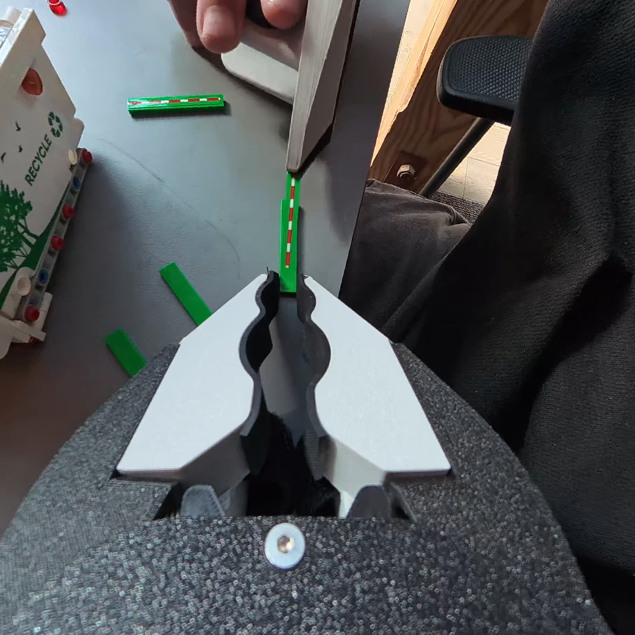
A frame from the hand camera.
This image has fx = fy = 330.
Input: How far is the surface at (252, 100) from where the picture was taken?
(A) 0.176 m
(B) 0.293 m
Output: (A) 0.176 m
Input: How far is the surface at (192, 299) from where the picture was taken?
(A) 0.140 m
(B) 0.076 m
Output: (A) 0.140 m
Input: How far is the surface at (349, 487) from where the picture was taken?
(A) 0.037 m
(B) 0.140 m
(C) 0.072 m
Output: (C) 0.072 m
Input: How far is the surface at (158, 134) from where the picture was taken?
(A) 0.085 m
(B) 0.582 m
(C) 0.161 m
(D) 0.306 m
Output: (C) 0.161 m
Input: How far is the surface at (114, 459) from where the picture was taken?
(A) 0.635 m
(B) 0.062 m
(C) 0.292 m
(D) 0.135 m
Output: (B) 0.062 m
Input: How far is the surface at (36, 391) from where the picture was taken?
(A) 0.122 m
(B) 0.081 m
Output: (A) 0.122 m
